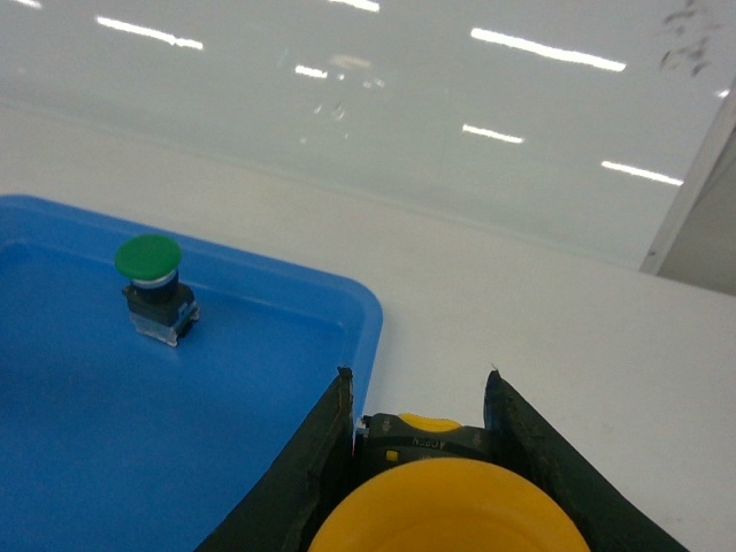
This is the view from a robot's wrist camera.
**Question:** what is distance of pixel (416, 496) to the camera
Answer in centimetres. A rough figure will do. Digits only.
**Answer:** 6

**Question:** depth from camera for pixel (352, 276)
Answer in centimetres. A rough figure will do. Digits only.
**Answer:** 40

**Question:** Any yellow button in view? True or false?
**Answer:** true

